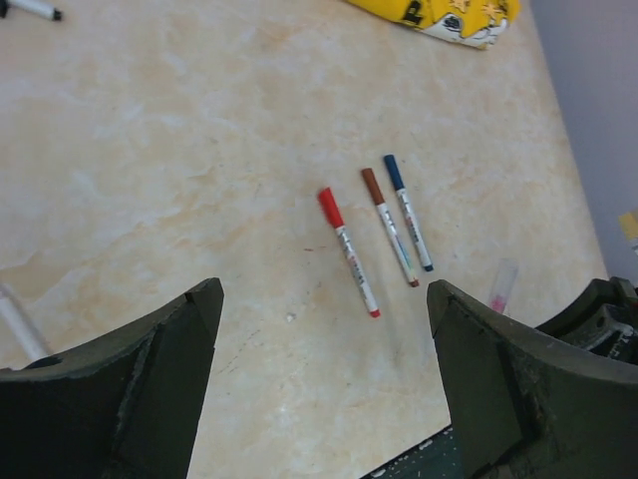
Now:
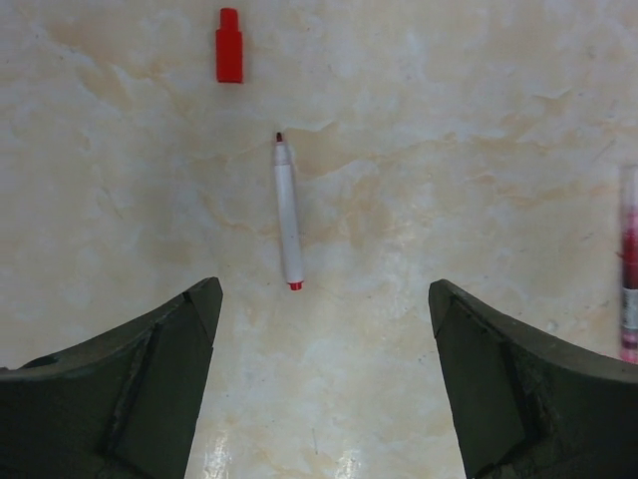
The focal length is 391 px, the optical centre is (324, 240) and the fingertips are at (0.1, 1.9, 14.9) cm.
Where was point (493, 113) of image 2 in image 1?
[165, 198]
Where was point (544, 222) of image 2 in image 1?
[243, 251]
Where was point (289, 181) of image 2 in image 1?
[15, 309]
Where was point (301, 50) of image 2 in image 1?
out of view
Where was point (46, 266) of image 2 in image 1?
out of view
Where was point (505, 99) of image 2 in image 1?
[169, 187]
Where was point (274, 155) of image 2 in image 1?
out of view
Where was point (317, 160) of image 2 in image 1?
[35, 284]
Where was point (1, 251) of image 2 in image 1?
out of view
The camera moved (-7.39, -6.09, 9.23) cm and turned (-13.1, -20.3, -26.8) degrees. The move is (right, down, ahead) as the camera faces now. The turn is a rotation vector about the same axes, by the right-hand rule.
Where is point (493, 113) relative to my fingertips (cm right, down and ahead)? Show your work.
Same point in image 1: (165, 198)
Lens distortion: small
Without the rotation = (165, 198) rotated by (13.1, 20.3, 26.8) degrees = (358, 75)
Disparity in x = 358 - 493 = -135 px
Pixels from centre = 358 - 324 = 34 px
Depth = (focal length * move right - pixels from centre * move ahead) / disparity = (391 * (-7.39) - 34 * 9.23) / (-135) = (-2889.49 - 313.82) / (-135) = -3203.31 / (-135) = 23.7 cm
Right of the camera ~ 10.4 cm
Down from the camera ~ -7.8 cm
Offset = (right, down, depth) - fingertips = (10.4, -7.8, 23.7) - (0.1, 1.9, 14.9) = (10.3, -9.7, 8.8) cm
Would closing now pinch that exact spot? no
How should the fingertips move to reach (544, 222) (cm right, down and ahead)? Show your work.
Same point in image 1: (243, 251)
Lens distortion: small
Without the rotation = (243, 251) rotated by (13.1, 20.3, 26.8) degrees = (403, 157)
Disparity in x = 403 - 544 = -141 px
Pixels from centre = 403 - 324 = 79 px
Depth = (focal length * move right - pixels from centre * move ahead) / disparity = (391 * (-7.39) - 79 * 9.23) / (-141) = (-2889.49 - 729.17) / (-141) = -3618.66 / (-141) = 25.7 cm
Right of the camera ~ 14.7 cm
Down from the camera ~ -1.2 cm
Offset = (right, down, depth) - fingertips = (14.7, -1.2, 25.7) - (0.1, 1.9, 14.9) = (14.6, -3.1, 10.8) cm
Would closing now pinch that exact spot? no
